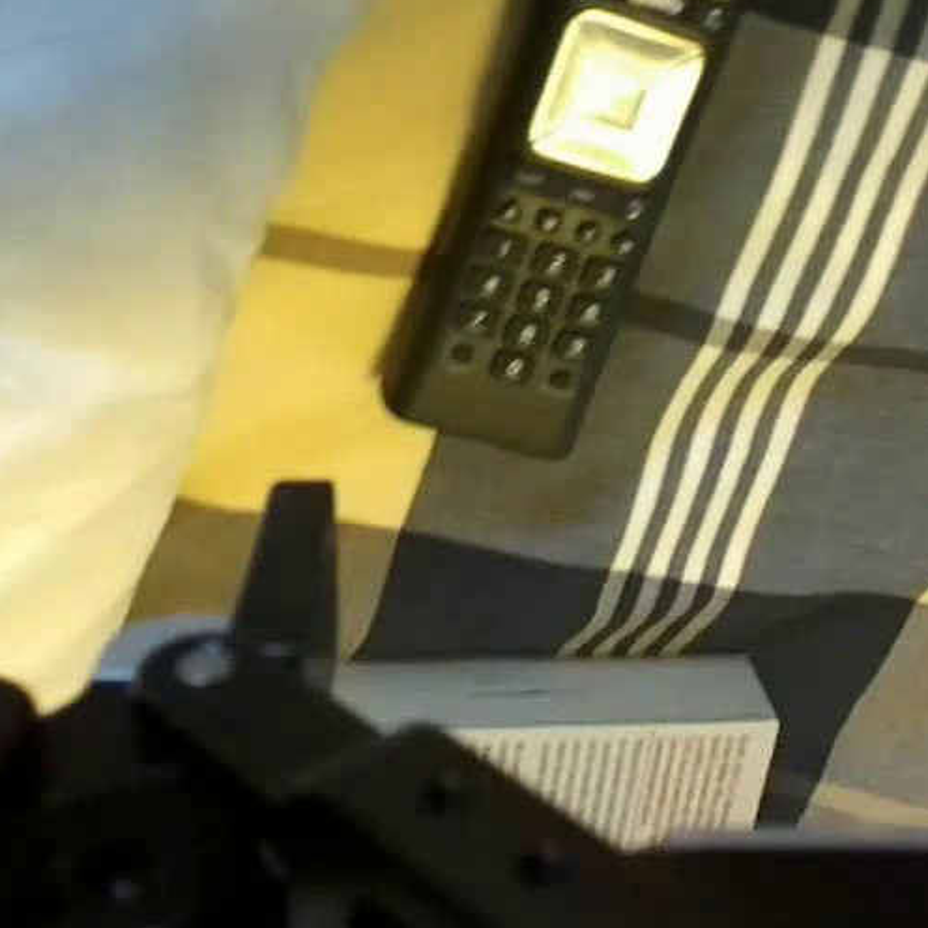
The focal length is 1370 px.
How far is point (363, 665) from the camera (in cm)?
39.1
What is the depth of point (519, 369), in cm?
33.5
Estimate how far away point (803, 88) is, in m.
0.324
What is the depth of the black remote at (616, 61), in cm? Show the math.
Real size ≈ 4.2 cm
Edge pixels: (535, 29), (704, 96)
Apparent size = √((704 − 535)² + (96 − 29)²) = 182 px
Distance = focal length × real size ÷ apparent size = 1370 × 4.2 ÷ 182 = 31.6 cm
